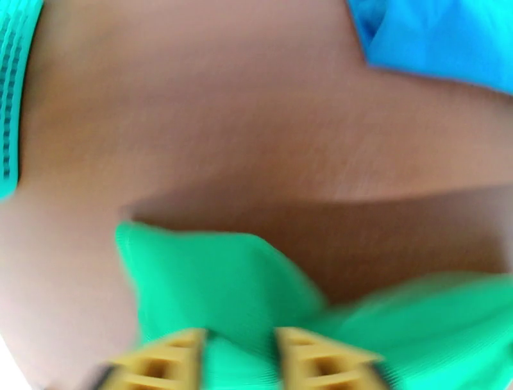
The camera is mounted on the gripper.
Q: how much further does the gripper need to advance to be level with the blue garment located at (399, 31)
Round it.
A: 5 cm.
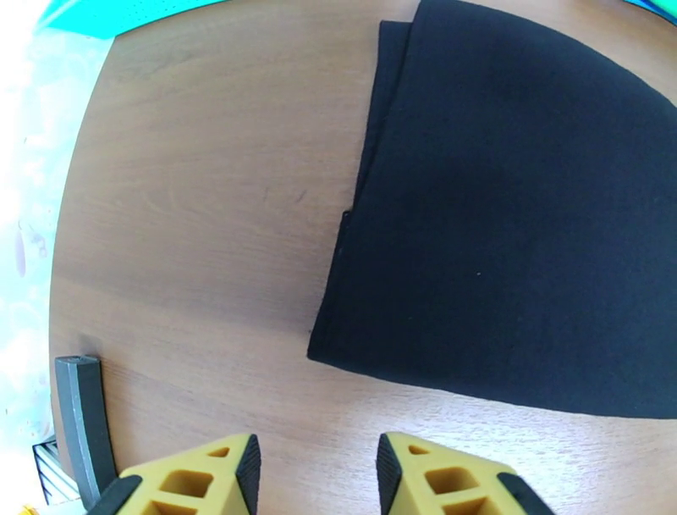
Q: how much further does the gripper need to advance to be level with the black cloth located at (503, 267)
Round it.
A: 9 cm.
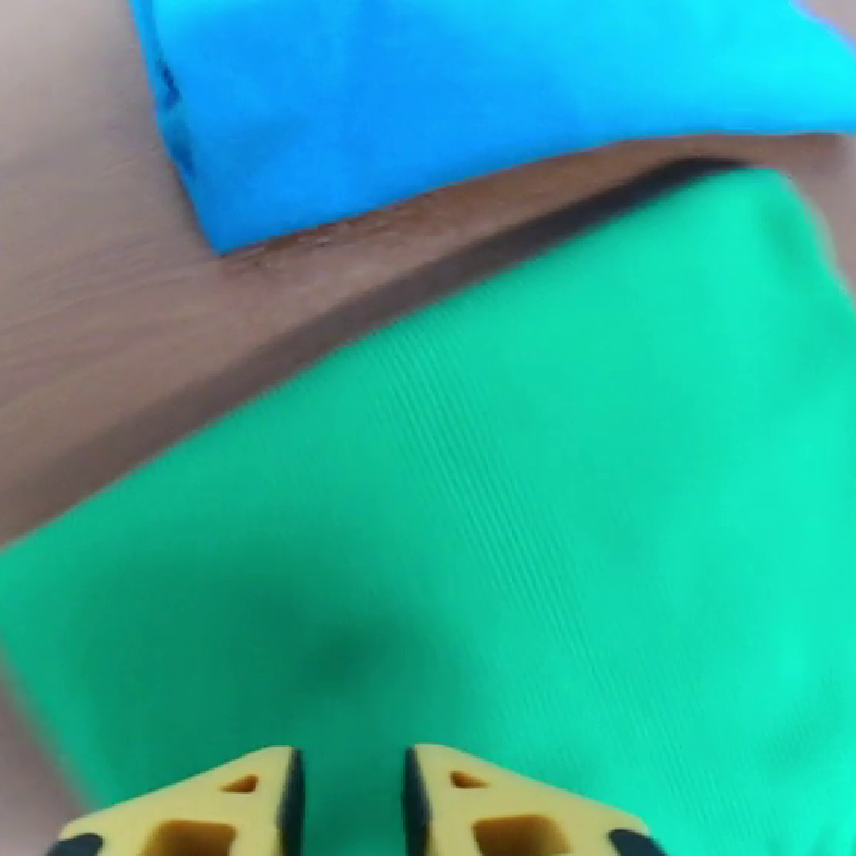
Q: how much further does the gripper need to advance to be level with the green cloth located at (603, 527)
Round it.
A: 4 cm.
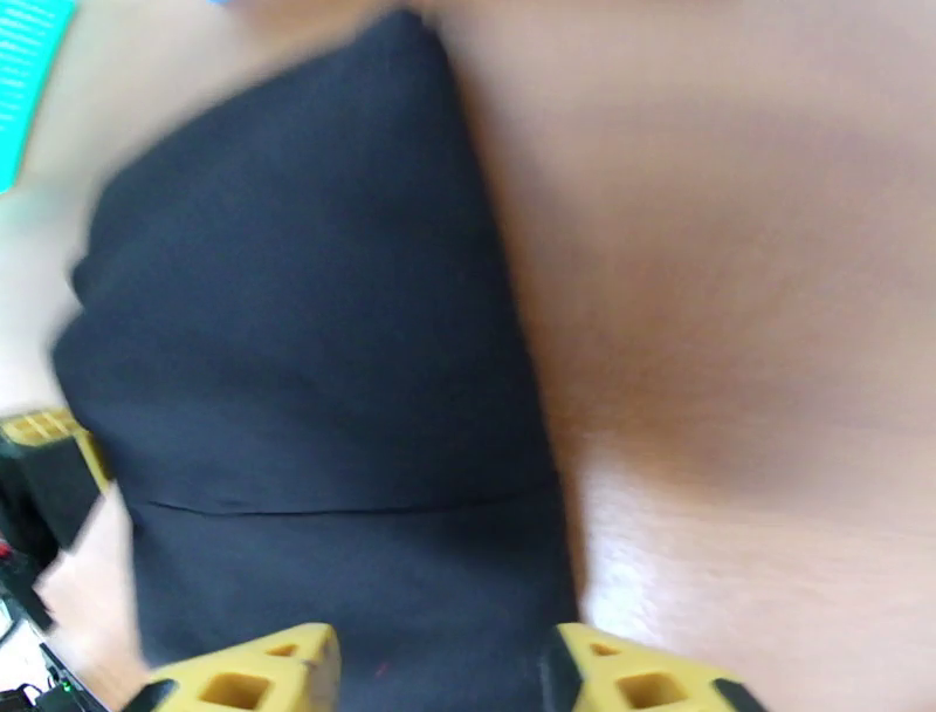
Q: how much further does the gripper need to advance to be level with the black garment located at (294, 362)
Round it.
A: 6 cm.
